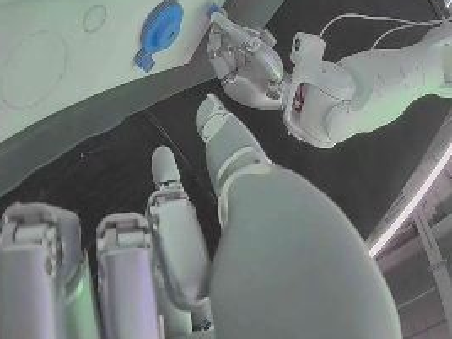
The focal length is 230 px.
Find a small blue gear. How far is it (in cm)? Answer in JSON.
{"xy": [161, 29], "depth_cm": 23.0}
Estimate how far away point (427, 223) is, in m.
2.011
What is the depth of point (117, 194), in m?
0.778
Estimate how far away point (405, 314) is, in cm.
203.0
